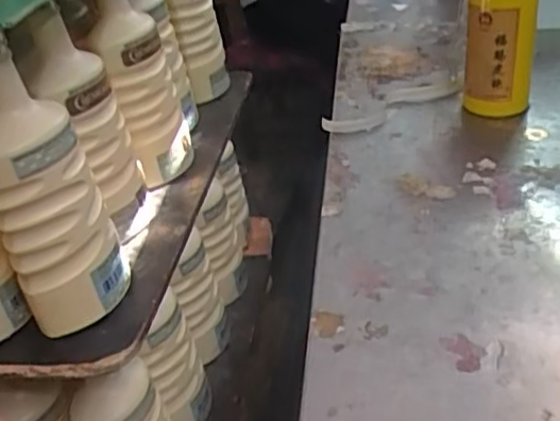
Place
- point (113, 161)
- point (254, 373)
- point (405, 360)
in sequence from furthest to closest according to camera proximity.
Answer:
point (254, 373) > point (113, 161) > point (405, 360)

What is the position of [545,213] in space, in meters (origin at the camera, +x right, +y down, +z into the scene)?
(0.263, 0.003, 0.662)

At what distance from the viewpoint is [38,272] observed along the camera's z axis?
0.506 m

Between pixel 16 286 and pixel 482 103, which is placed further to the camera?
pixel 482 103

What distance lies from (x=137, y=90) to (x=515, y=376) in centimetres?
43.3

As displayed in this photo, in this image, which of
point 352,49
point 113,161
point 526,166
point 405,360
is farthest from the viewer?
point 352,49

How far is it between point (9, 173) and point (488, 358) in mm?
380

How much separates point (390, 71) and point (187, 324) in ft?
1.450

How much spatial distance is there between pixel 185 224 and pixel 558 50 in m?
0.612

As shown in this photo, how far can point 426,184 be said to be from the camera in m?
0.705

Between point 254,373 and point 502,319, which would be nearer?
point 502,319

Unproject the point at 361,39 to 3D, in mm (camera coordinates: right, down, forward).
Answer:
(121, -252, 983)

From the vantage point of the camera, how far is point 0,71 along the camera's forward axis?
46.0 centimetres

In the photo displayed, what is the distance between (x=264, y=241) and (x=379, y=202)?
0.405m

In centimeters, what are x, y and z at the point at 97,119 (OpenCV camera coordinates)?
(-16.1, -8.0, 58.4)

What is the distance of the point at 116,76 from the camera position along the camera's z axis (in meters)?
0.637

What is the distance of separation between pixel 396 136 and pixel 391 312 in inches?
12.33

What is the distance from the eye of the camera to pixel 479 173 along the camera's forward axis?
72.4cm

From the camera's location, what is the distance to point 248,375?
1.068 m

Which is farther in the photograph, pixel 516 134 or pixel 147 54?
pixel 516 134

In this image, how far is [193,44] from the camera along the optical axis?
804mm

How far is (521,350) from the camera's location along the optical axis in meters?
0.520

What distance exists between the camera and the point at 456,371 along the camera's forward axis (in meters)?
0.505
